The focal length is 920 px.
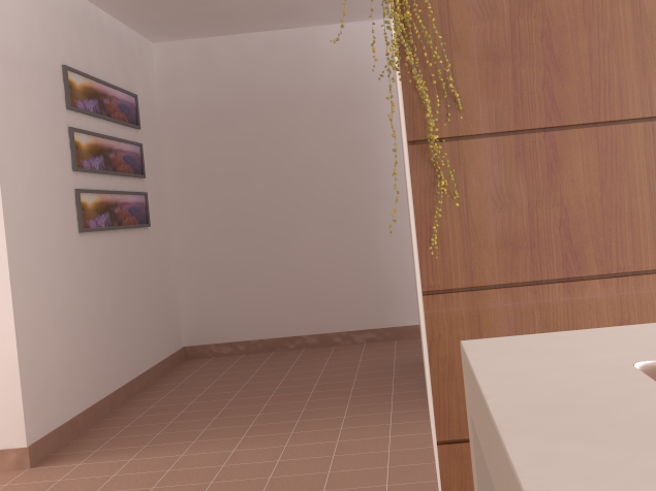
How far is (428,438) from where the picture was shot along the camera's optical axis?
13.3 ft

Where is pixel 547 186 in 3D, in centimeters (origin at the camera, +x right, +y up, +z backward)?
(58, 16, -238)

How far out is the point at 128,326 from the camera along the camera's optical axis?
596cm

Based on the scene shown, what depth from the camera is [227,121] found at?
7197mm

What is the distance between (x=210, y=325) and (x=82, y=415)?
2.33m

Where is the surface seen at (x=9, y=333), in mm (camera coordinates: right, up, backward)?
(-1458, -404, -4301)

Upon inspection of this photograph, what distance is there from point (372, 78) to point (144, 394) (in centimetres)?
295

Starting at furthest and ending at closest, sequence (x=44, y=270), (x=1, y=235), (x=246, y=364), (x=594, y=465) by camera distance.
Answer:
(x=246, y=364)
(x=44, y=270)
(x=1, y=235)
(x=594, y=465)

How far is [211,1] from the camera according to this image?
6.03 m

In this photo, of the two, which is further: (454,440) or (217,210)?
(217,210)

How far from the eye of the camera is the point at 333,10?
6.62 m

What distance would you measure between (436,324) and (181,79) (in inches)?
206

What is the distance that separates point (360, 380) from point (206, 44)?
308 centimetres

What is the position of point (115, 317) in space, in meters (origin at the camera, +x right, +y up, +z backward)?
(-1.30, -0.44, -5.72)

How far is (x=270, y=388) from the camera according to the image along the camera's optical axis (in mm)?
5664

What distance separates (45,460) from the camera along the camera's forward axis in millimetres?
4437

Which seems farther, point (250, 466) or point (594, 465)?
point (250, 466)

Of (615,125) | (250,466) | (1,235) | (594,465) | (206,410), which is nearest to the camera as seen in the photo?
(594,465)

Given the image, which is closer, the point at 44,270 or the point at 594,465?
the point at 594,465

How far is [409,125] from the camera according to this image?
7.88 feet

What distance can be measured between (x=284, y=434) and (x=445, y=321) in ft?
7.18

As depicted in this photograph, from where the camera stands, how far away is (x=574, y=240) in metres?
2.38

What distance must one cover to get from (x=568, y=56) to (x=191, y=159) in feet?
16.9
